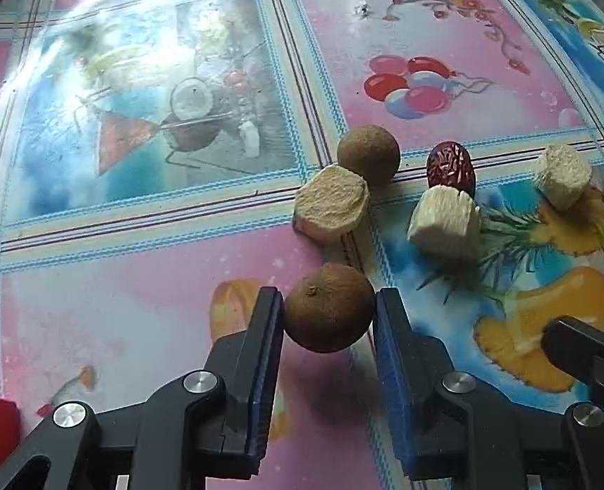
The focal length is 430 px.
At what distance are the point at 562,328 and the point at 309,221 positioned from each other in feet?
0.289

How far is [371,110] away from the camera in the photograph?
0.178 m

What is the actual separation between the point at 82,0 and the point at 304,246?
0.681ft

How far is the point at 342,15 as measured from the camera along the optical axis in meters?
0.205

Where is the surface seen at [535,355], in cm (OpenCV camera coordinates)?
(8.4, 4.2, 13.8)

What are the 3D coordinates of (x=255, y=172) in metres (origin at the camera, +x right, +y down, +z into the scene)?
(-0.018, -0.027, 0.164)

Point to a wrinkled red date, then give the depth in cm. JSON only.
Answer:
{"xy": [451, 167], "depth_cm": 14.8}

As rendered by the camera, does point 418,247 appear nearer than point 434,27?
Yes

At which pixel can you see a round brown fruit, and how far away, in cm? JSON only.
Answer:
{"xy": [329, 308], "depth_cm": 11.4}

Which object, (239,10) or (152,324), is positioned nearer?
(152,324)

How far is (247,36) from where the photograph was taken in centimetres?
19.6

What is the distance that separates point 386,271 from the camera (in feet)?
0.491

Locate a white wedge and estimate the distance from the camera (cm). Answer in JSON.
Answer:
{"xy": [443, 222], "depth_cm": 13.4}

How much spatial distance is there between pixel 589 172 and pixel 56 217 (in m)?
0.221

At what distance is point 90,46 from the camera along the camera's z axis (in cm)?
19.3

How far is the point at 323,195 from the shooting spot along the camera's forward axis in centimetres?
14.5

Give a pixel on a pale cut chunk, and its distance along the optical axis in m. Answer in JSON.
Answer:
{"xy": [333, 203], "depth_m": 0.143}

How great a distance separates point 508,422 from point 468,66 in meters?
0.181

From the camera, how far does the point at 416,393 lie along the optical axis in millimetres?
80

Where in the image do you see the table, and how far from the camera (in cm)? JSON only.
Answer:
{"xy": [134, 324], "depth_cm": 14.0}

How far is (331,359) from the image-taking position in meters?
0.137
